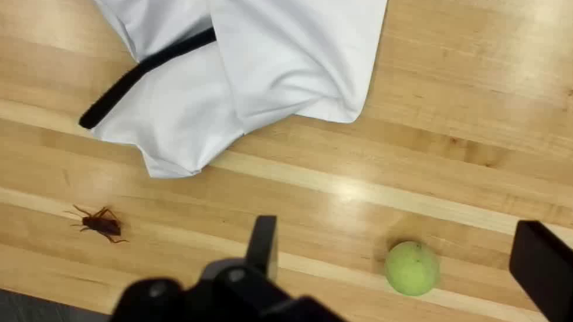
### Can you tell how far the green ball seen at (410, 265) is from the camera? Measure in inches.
19.5 in

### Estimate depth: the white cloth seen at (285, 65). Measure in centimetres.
42.5 cm

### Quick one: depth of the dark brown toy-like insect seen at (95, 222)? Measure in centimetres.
58.3 cm

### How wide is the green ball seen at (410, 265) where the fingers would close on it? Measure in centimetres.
6.2 cm

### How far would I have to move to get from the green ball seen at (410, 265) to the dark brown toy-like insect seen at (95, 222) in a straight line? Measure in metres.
0.420 m

